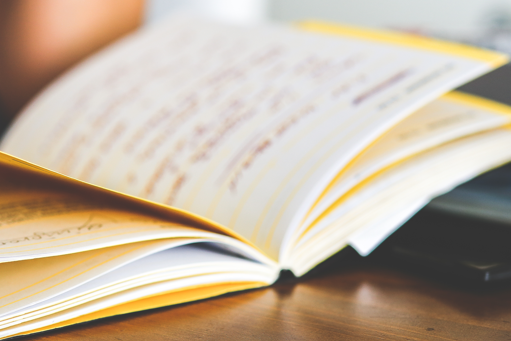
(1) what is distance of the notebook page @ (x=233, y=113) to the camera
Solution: About 37.1cm from the camera.
